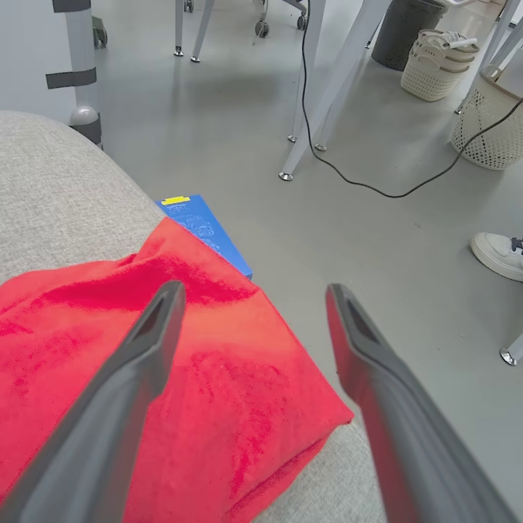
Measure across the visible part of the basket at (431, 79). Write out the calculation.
True size ≈ 26.2 cm
Endpoints: (403, 72), (454, 85)
Apparent size = √((454 - 403)² + (85 - 72)²) = 53 px
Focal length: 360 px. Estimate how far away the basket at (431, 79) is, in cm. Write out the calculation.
Distance from the camera = focal length × true size / apparent size = 360 × 26.2 / 53 = 178.0 cm
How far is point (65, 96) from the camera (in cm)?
51.8
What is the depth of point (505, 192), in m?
1.37
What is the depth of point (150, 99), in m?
1.34
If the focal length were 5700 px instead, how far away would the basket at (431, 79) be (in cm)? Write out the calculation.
Distance from the camera = focal length × true size / apparent size = 5700 × 26.2 / 53 = 2817.7 cm
